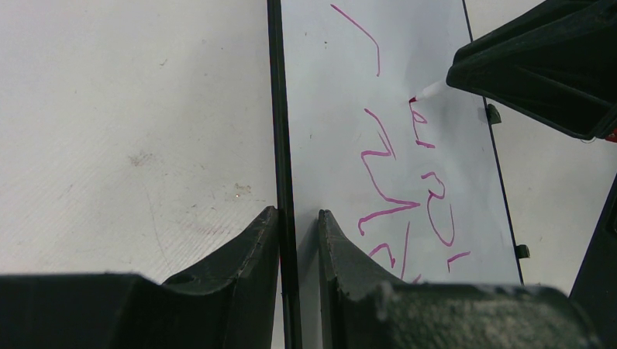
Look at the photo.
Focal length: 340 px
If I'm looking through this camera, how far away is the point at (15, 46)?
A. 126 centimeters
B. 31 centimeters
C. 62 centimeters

B

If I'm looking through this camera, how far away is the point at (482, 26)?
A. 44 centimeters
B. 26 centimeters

A

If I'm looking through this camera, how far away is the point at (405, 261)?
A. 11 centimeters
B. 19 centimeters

B

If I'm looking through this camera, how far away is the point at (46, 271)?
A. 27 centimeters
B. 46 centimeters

A

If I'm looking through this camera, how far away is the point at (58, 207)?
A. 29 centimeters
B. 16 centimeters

A

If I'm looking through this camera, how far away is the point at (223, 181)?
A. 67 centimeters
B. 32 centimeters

B

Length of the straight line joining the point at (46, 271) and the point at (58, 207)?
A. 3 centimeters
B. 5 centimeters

B

